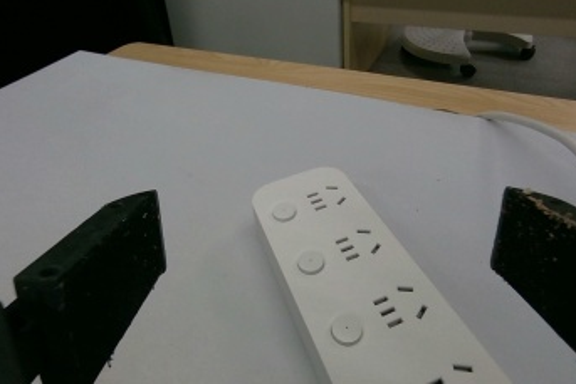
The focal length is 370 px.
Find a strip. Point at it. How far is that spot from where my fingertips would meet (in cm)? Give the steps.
Where the fingertips would meet: at (323, 210), depth ≈ 11.2 cm
Strip: at (360, 279), depth ≈ 18.8 cm
Ahead = object depth − fingertip depth = 18.8 − 11.2 = 7.6 cm
Right of the fingertips ≈ 2.5 cm
Down from the fingertips ≈ 4.1 cm
Straight-line distance = √(ahead² + right² + down²) = √(7.6² + 2.5² + 4.1²) = 9.0 cm
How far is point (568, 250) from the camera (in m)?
0.07
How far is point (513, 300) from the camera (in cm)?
20.3
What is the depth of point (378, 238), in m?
0.21
